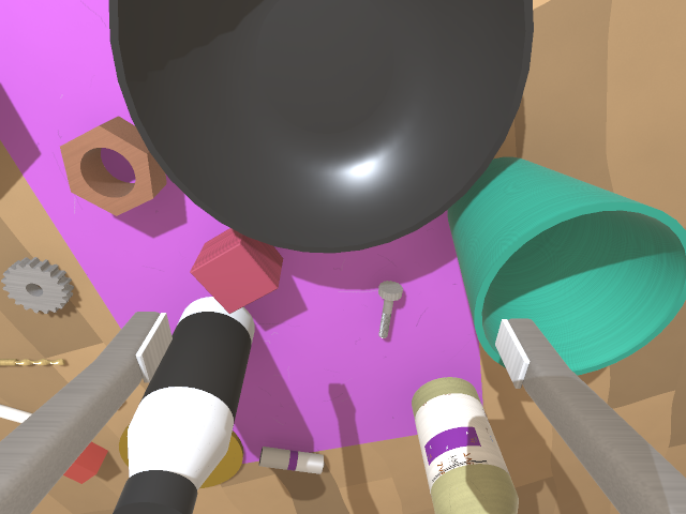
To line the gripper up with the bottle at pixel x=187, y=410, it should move 6.8 centimetres to the left and 7.7 centimetres down.
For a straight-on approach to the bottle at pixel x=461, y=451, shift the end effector 7.4 centimetres to the right and 15.2 centimetres down.
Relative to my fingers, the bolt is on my right.
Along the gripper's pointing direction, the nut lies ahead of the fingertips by 10.8 centimetres.
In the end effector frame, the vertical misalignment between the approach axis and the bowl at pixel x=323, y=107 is 3.8 centimetres up.
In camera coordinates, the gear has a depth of 24.4 centimetres.
